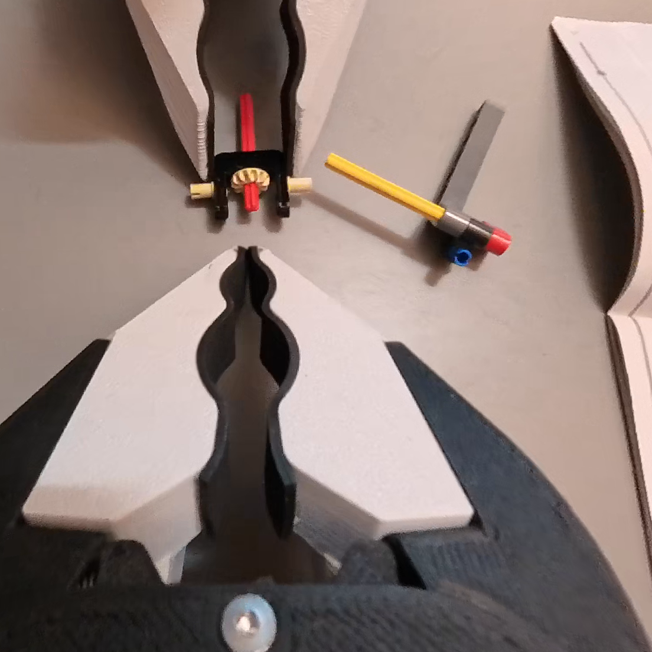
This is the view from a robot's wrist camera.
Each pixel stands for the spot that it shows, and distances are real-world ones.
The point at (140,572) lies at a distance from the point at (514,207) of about 7 inches.
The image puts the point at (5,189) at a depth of 6 inches.
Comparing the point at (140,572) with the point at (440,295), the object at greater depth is the point at (440,295).
